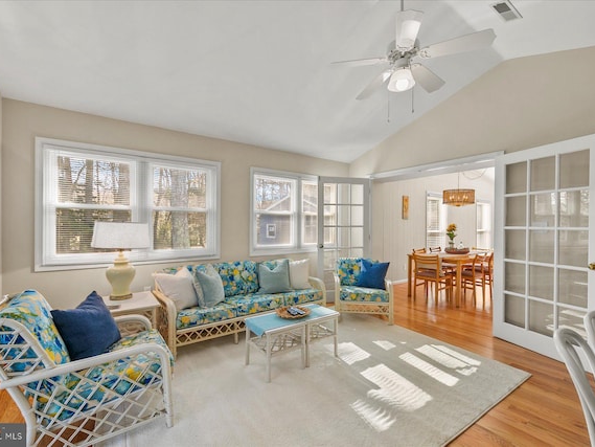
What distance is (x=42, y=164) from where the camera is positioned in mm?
2757

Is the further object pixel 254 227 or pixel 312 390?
pixel 254 227

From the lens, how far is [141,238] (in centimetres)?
272

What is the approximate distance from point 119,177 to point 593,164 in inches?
181

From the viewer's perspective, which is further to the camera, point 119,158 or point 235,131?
point 235,131

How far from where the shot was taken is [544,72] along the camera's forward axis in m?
3.10

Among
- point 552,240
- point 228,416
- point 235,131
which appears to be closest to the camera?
point 228,416

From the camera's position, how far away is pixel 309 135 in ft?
13.9

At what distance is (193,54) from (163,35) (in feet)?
0.94

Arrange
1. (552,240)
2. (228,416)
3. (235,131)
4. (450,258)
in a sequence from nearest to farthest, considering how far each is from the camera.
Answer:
(228,416) → (552,240) → (235,131) → (450,258)

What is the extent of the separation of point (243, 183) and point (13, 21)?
2599mm

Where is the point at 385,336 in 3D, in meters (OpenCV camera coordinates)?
(0.99, 1.28, 3.37)

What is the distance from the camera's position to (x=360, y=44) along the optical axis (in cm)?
278

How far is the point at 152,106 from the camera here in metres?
3.07

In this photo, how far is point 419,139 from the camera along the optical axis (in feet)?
14.2

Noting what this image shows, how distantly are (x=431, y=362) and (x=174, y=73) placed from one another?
141 inches

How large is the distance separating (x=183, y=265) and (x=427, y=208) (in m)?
5.39

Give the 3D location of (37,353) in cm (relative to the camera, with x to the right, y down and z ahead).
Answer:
(-130, 65, 143)

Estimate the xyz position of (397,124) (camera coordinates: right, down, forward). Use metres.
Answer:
(1.48, -1.48, 4.42)

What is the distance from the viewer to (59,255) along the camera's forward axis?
114 inches

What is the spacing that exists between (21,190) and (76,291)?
43.0 inches

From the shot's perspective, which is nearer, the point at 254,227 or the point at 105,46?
the point at 105,46

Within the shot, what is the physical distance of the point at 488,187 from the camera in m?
8.46
